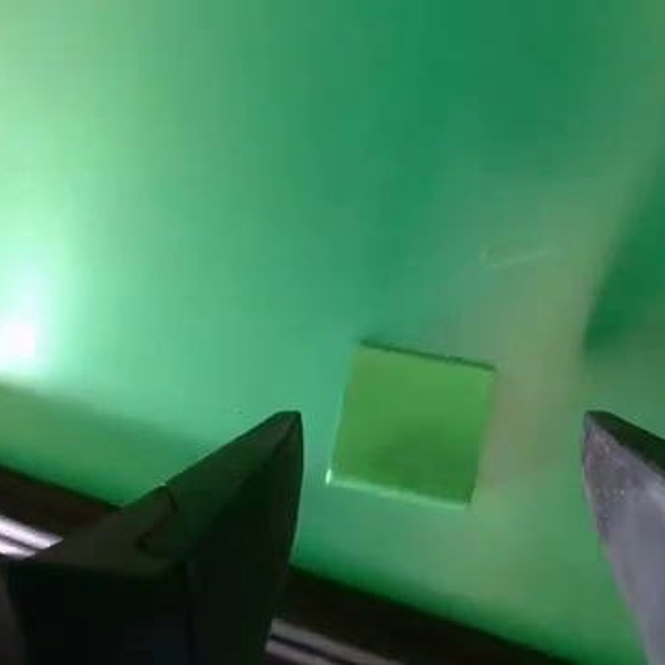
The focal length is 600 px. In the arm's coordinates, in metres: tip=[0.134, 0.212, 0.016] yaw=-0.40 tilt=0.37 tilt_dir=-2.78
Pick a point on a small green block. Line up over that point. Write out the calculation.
Small green block: at (412, 429)
Where the gripper would land: (467, 382)
Gap right in the picture ≈ -0.009 m
Gap up in the picture ≈ -0.008 m
Picture right, in the arm's axes = (cos(yaw), sin(yaw)) = (cos(-0.40), sin(-0.40)) = (0.921, -0.389)
Picture up, in the arm's axes = (-sin(yaw), cos(yaw)) = (0.389, 0.921)
Move = gap right * picture right + gap up * picture up = -0.009 * (0.921, -0.389) + (-0.008) * (0.389, 0.921) = (-0.011, -0.004) m
Target = tip + move = (0.134, 0.212) + (-0.011, -0.004) = (0.123, 0.208) m
Length of the move = sqrt((-0.011)^2 + (-0.004)^2) = 0.012 m
Lined up before moving (within 0.02 m)? 0.012 < 0.02, so yes
